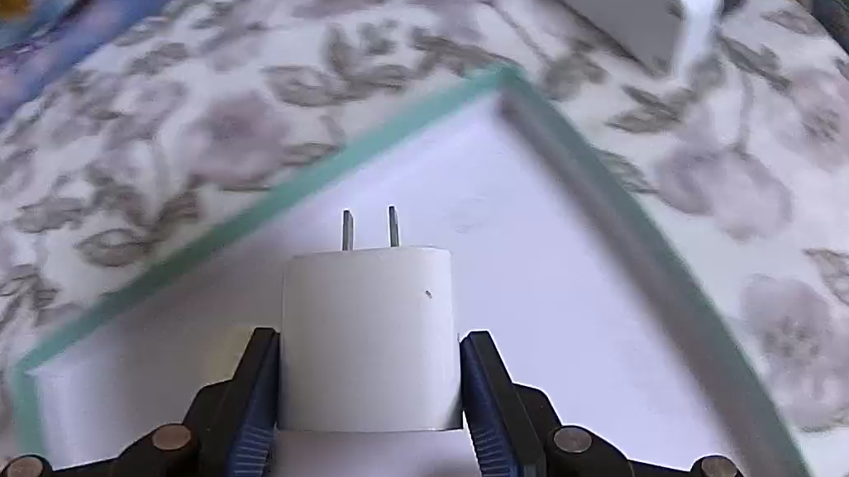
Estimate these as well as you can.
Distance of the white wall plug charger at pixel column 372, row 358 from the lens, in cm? 10.6 cm
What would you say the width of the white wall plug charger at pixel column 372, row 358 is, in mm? 39 mm
